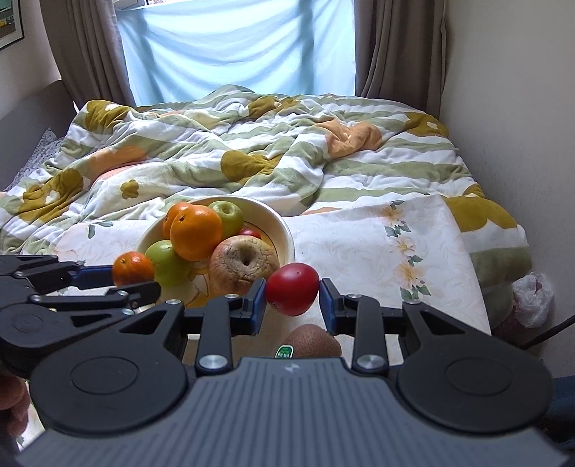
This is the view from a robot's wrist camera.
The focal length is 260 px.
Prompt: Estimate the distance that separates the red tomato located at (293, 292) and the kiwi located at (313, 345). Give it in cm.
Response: Approximately 9.9 cm.

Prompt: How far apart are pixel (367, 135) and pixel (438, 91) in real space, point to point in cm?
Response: Approximately 61.8 cm.

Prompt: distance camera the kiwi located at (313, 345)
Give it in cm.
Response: Approximately 20.0 cm.

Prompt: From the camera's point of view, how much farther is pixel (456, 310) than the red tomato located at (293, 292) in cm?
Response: Approximately 11.1 cm.

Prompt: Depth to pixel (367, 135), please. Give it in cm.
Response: Approximately 80.9 cm.

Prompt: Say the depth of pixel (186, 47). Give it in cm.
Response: Approximately 115.7 cm.

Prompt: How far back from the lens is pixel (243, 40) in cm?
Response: Approximately 114.7 cm.

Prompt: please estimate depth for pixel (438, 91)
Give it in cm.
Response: Approximately 103.5 cm.

